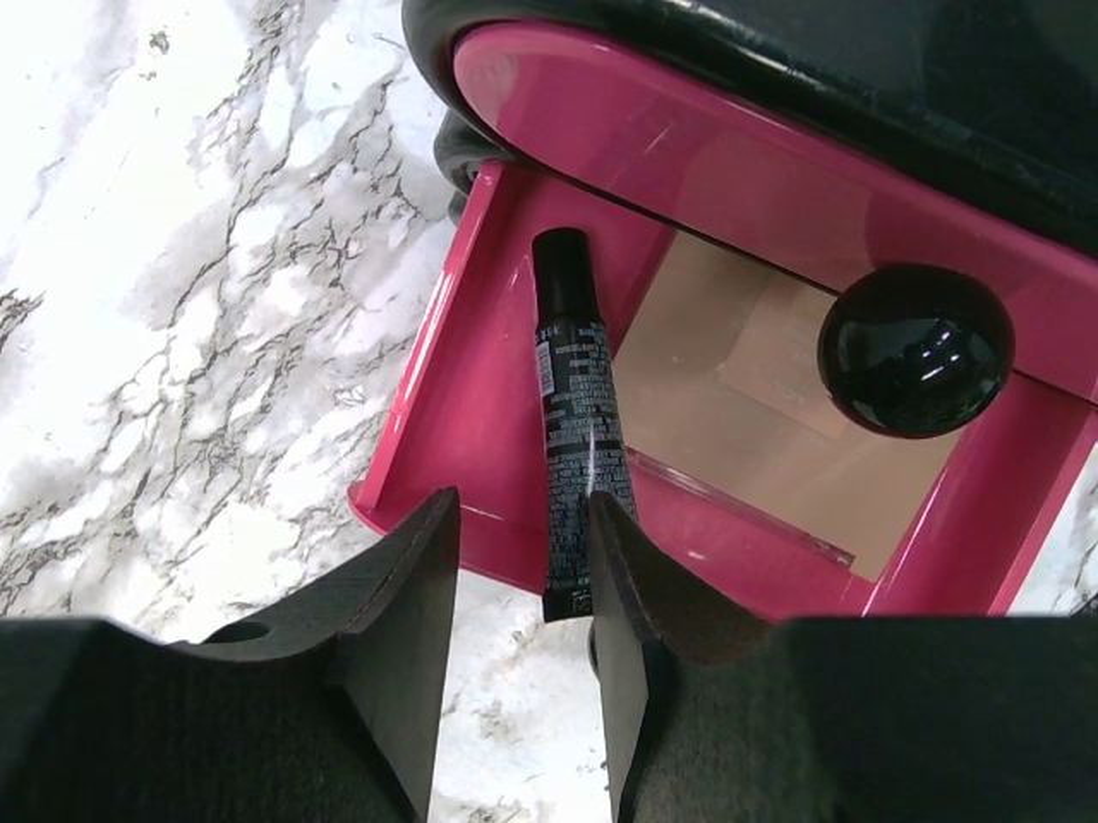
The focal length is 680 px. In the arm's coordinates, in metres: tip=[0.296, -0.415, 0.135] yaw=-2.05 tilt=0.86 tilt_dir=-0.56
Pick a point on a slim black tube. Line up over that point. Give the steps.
Slim black tube: pixel (585, 450)
Going straight down, the gripper lands at: (516, 483)
Gap right in the picture ≈ 0.015 m
Gap up in the picture ≈ 0.012 m
Picture right, in the arm's axes = (cos(yaw), sin(yaw)) = (cos(-2.05), sin(-2.05)) = (-0.461, -0.887)
Picture up, in the arm's axes = (-sin(yaw), cos(yaw)) = (0.887, -0.461)
Move = gap right * picture right + gap up * picture up = 0.015 * (-0.461, -0.887) + 0.012 * (0.887, -0.461) = (0.004, -0.019) m
Goal = tip + move = (0.296, -0.415) + (0.004, -0.019) = (0.300, -0.434) m
Length of the move = sqrt(0.004^2 + (-0.019)^2) = 0.019 m
Lined up before moving (within 0.02 m)? 0.019 < 0.02, so yes
